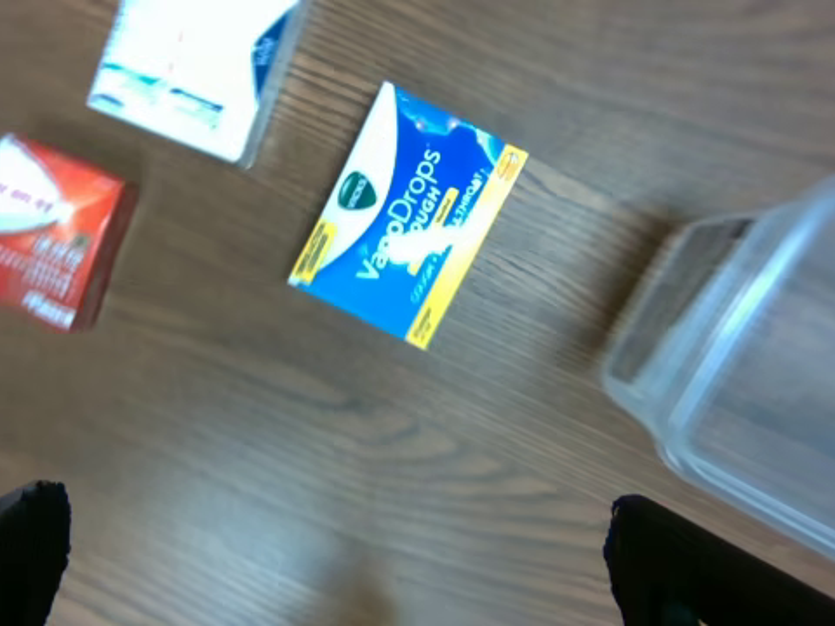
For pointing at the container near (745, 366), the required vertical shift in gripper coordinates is down.
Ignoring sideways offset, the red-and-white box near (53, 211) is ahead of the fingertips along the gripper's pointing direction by 21.8 cm.
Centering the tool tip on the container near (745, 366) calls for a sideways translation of 22.8 cm right.
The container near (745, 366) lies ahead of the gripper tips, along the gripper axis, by 19.6 cm.
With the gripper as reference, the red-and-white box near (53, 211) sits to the left.
